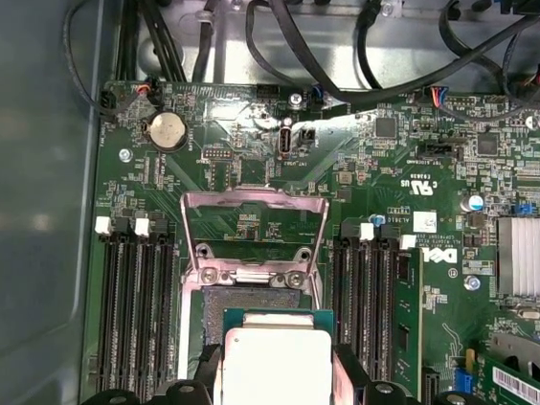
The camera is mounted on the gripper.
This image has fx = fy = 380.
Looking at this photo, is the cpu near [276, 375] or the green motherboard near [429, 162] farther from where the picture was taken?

green motherboard

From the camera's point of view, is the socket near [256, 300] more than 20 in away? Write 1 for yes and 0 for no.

0

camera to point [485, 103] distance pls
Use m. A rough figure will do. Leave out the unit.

0.22

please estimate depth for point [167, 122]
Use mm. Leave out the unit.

209

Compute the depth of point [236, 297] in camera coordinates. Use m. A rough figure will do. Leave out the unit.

0.20

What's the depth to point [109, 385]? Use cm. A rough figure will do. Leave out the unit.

20

